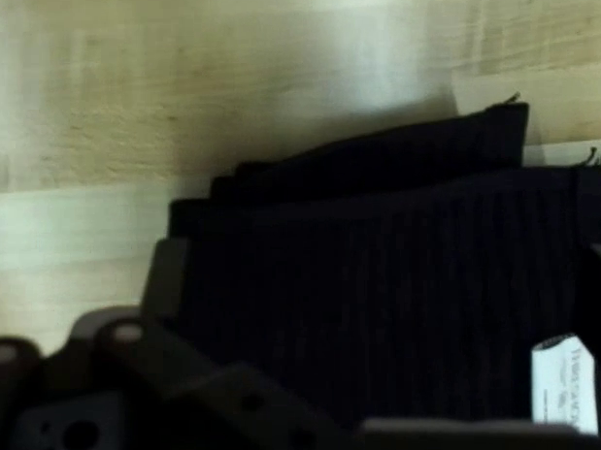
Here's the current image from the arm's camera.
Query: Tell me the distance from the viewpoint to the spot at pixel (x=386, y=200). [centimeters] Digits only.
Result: 21.8
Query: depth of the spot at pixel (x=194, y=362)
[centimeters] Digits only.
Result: 10.9
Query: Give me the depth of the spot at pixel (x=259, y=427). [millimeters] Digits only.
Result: 87
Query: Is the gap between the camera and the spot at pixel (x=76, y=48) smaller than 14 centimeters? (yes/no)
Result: No
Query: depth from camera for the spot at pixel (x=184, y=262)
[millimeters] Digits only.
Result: 146
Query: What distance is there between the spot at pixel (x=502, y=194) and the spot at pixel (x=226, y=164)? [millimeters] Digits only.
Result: 90
